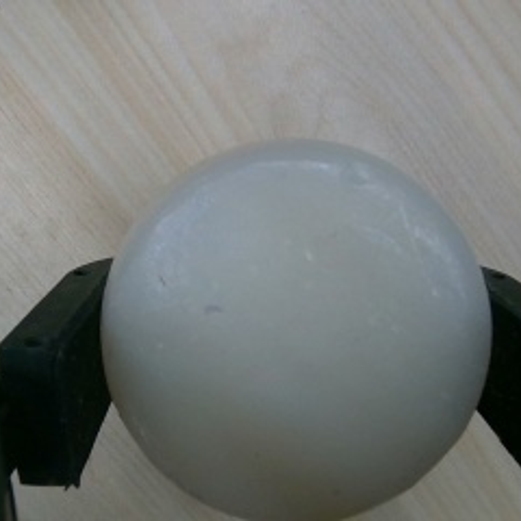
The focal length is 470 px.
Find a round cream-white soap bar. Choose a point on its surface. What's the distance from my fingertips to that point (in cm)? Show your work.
Where the fingertips would meet: at (277, 287), depth: about 11.2 cm
Round cream-white soap bar: at (296, 309), depth: about 7.0 cm
Ahead = object depth - fingertip depth = 7.0 - 11.2 = -4.2 cm
Right of the fingertips: about 0.0 cm
Down from the fingertips: about 0.1 cm
Total distance = sqrt(ahead^2 + right^2 + down^2) = sqrt((-4.2)^2 + 0.0^2 + 0.1^2) = 4.2 cm
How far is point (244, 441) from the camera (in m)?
0.074
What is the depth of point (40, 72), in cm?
13.4
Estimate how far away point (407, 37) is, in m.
0.141
